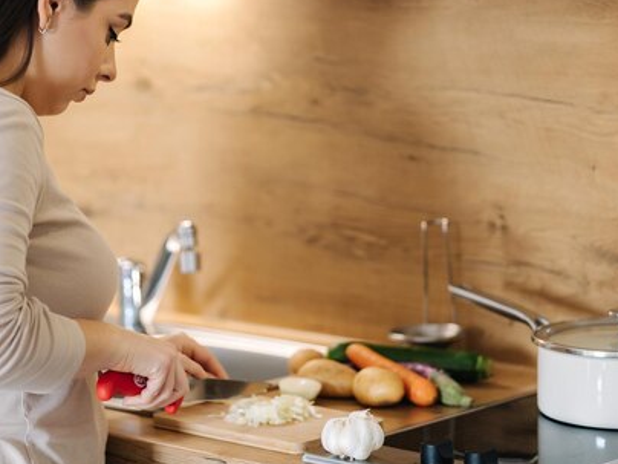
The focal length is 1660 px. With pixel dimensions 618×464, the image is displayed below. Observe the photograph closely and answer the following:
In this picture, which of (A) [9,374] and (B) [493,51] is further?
(B) [493,51]

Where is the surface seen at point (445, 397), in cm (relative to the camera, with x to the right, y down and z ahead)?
(17, 21, 211)

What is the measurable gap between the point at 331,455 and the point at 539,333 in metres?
0.36

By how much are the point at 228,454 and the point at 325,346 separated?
0.59 metres

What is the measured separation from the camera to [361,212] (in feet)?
8.07

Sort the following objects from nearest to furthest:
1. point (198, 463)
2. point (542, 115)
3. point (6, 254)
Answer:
point (6, 254), point (198, 463), point (542, 115)

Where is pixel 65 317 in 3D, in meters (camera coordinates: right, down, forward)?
(-0.25, 0.09, 1.69)

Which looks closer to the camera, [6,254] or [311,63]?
[6,254]

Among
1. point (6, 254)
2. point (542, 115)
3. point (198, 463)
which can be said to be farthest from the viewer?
point (542, 115)

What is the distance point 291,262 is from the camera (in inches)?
101

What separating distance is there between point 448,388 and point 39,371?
0.66m

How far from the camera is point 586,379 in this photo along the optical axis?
77.3 inches

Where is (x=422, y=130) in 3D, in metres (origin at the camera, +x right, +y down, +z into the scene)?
(0.16, -0.14, 2.37)

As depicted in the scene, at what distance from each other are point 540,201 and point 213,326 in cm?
61

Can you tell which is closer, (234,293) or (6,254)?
(6,254)

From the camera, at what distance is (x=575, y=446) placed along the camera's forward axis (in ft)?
6.28

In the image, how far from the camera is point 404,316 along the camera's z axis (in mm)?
2432

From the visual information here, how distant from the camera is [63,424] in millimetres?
1797

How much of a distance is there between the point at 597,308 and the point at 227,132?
67 cm

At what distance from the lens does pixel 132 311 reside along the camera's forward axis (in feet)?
8.50

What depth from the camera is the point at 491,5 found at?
2.27 m

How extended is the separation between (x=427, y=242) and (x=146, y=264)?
57 centimetres

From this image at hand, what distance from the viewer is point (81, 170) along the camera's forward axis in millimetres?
2811
